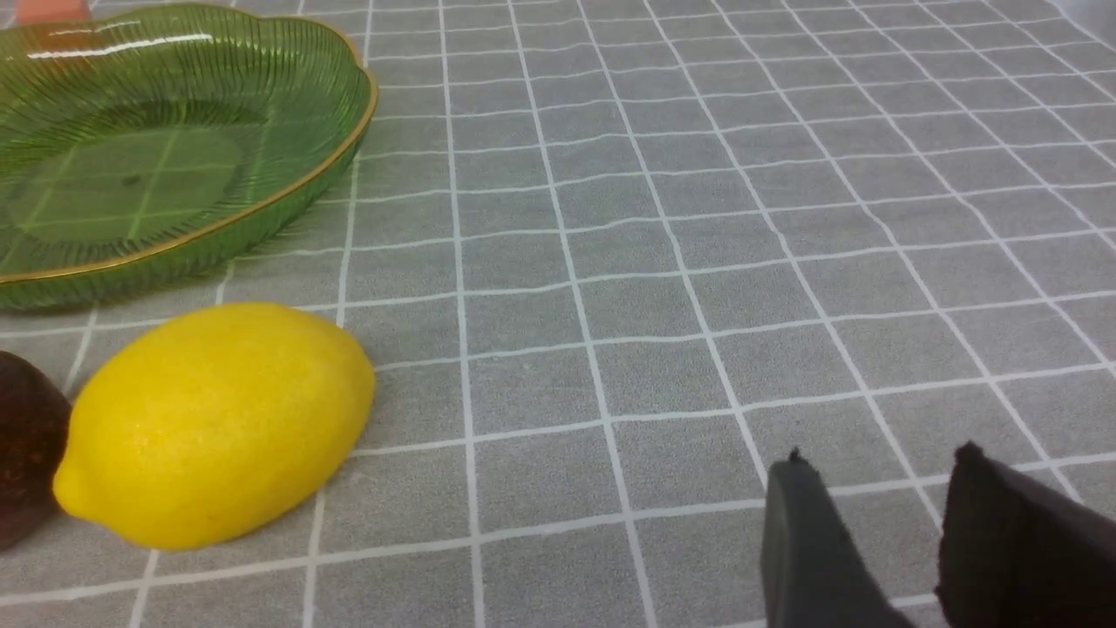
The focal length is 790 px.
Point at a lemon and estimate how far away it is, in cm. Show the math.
Position in the image: (219, 419)
Endpoints: (161, 326), (261, 525)
Size in pixels = sqrt((261 - 161)^2 + (525 - 326)^2) = 223 px
Real size: about 6.5 cm
Distance from the camera = focal length * real size / size in pixels = 790 * 6.5 / 223 = 23.0 cm
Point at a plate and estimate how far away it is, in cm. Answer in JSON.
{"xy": [187, 110], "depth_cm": 43.8}
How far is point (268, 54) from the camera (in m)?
0.442
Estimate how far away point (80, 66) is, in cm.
43.1
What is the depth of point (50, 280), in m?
0.282
